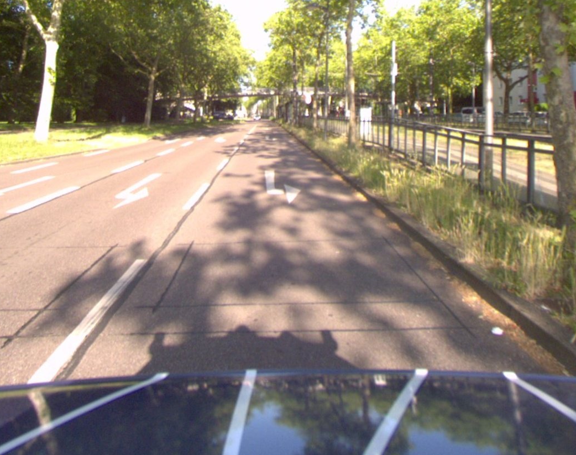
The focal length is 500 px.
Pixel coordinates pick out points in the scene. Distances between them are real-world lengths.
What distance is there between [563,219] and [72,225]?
264 inches

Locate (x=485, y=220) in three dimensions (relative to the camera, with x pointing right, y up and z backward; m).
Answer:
(2.58, 0.14, -7.09)

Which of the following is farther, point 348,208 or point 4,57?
point 4,57

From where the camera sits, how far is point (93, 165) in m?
16.9

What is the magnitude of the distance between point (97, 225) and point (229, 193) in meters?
3.33

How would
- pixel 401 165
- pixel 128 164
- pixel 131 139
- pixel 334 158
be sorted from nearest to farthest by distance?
pixel 401 165 < pixel 334 158 < pixel 128 164 < pixel 131 139

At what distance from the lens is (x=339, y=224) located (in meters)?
7.64

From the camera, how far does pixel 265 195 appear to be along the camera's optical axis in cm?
1019

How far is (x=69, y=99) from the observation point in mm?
42720

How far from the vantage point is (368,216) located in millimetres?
8141

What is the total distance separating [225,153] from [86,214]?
11.9 meters

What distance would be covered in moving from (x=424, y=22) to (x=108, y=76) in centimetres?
3289

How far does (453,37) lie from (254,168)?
37.5 meters

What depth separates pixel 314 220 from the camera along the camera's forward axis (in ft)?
26.1

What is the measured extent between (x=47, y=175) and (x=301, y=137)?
15.2 m

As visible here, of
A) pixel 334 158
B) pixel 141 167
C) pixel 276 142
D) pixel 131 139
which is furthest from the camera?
pixel 131 139

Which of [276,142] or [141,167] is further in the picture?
[276,142]

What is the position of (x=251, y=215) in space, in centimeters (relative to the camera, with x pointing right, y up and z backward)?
(-67, 22, -847)

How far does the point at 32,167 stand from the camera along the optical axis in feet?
53.8

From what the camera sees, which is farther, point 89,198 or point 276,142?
point 276,142

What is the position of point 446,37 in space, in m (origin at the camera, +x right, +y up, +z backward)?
(12.79, 15.41, -39.98)

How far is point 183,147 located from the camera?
24.5 meters

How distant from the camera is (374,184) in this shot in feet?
32.6
